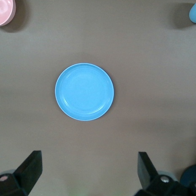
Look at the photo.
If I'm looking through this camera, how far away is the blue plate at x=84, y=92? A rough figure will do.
Estimated at 57 cm.
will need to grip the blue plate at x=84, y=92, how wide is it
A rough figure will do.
20 cm, roughly.
